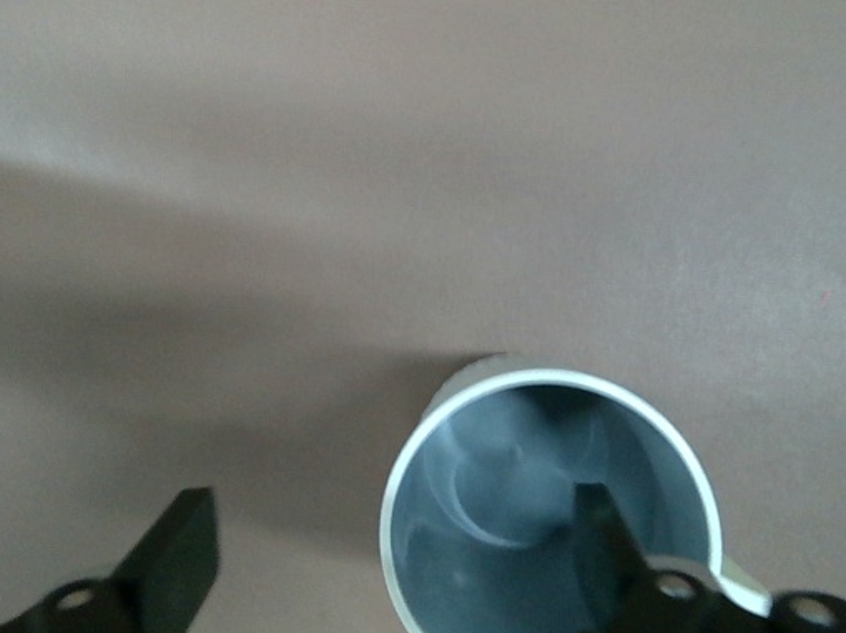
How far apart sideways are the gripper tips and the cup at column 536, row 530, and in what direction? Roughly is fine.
5cm to the right

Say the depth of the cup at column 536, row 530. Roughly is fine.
24cm

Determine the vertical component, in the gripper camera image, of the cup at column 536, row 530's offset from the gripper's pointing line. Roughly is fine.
5cm down

